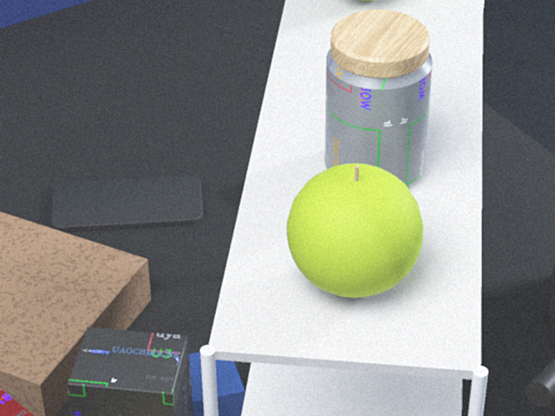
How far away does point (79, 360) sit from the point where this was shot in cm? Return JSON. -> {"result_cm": 106}
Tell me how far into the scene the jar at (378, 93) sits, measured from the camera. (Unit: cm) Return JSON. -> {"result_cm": 87}
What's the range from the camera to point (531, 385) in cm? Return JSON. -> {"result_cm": 109}
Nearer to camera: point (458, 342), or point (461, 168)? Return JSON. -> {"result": "point (458, 342)"}
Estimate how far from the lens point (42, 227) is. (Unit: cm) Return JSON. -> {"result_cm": 138}
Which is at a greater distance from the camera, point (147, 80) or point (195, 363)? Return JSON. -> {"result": "point (147, 80)"}
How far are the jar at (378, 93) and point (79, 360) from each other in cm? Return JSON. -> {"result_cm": 34}
